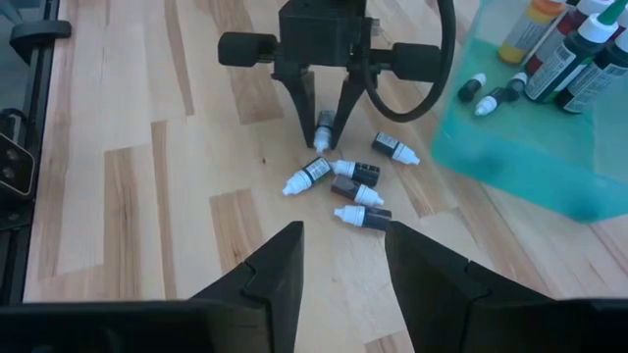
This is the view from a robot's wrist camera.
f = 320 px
(1) Let me know the depth of the white cap at x=596, y=30. Measure in meters.
Solution: 0.302 meters
(2) If the hand keeps moving straight where it points, how far until the fingertips are level with the translucent green tray at x=556, y=143? Measure in meters.
Solution: 0.245 meters
(3) How far is the white cap at x=596, y=30 from the tool's pointing line, up or down, in the wrist camera image? Measure in meters.
Solution: 0.082 meters up
